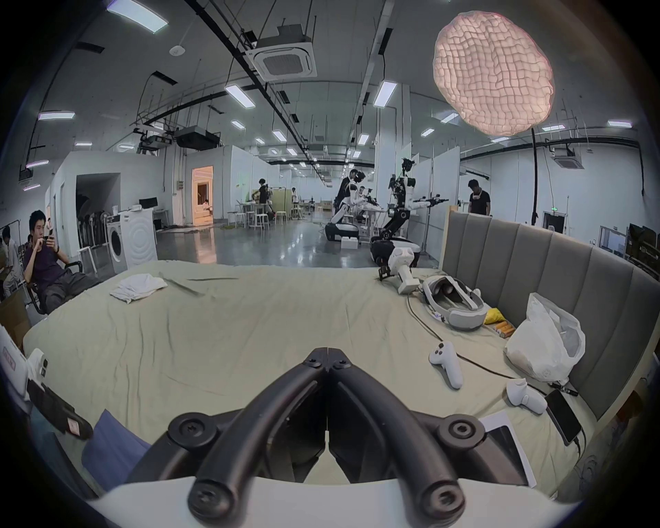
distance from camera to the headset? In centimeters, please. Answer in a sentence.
The headset sits about 68.3 cm away.
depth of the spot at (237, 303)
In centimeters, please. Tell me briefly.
About 62.0 cm from the camera.
